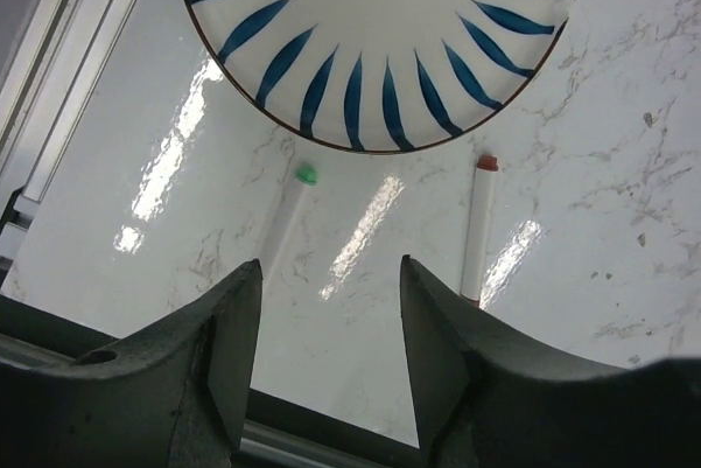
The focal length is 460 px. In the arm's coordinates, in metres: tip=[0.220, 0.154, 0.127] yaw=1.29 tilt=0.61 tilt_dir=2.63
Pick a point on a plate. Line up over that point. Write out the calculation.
Plate: at (372, 40)
Spot straight below the gripper: (299, 190)
Gap right in the picture ≈ 0.040 m
Gap up in the picture ≈ 0.078 m
Picture right, in the arm's axes = (cos(yaw), sin(yaw)) = (cos(1.29), sin(1.29)) = (0.277, 0.961)
Picture up, in the arm's axes = (-sin(yaw), cos(yaw)) = (-0.961, 0.277)
Move = gap right * picture right + gap up * picture up = 0.040 * (0.277, 0.961) + 0.078 * (-0.961, 0.277) = (-0.064, 0.060) m
Goal = tip + move = (0.220, 0.154) + (-0.064, 0.060) = (0.156, 0.214) m
Length of the move = sqrt((-0.064)^2 + 0.060^2) = 0.088 m
Already lined up (within 0.02 m)? 0.088 >= 0.02, so no
